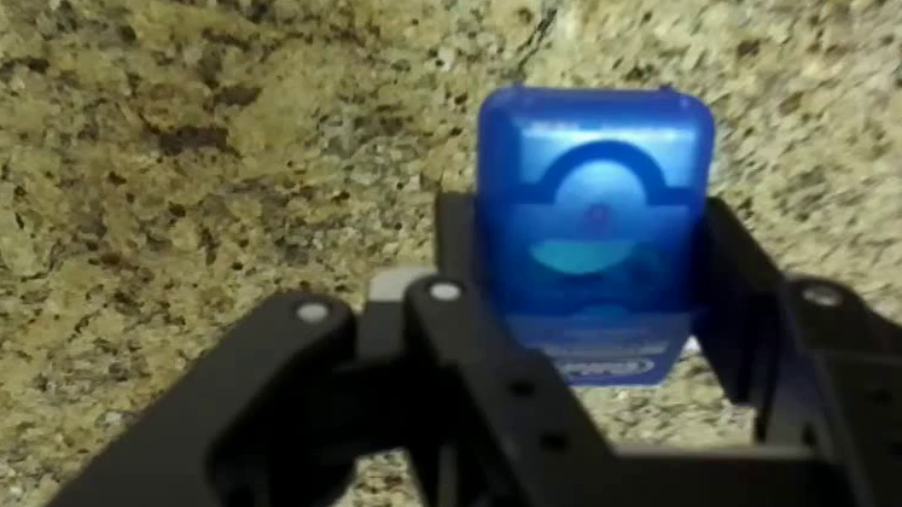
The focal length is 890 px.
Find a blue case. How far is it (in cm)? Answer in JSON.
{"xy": [592, 153], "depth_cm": 14.7}
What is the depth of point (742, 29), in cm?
37.7
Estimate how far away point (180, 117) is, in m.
0.356
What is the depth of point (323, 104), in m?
0.363
